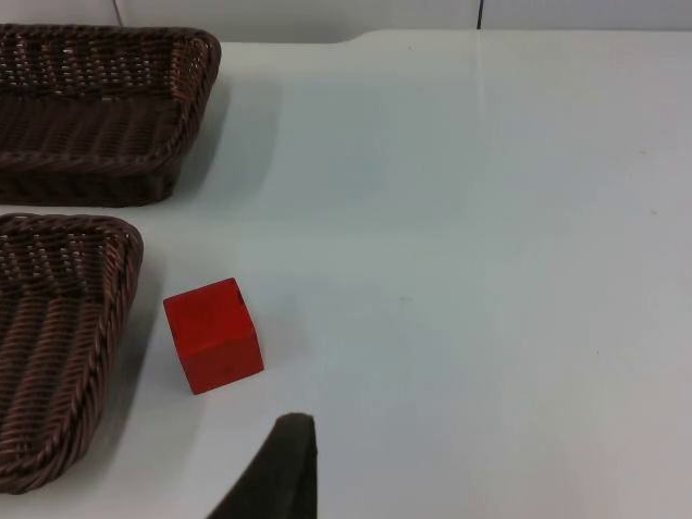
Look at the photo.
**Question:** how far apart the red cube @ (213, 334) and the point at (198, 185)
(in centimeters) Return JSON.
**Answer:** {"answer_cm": 20.4}

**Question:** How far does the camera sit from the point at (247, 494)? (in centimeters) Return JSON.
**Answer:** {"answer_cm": 8.5}

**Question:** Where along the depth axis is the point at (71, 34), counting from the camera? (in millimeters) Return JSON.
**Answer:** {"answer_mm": 613}

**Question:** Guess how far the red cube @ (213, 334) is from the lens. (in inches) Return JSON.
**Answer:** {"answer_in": 16.1}

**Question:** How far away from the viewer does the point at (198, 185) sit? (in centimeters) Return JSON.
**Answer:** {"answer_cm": 57.5}

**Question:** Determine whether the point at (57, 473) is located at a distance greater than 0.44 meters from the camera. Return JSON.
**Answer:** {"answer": false}

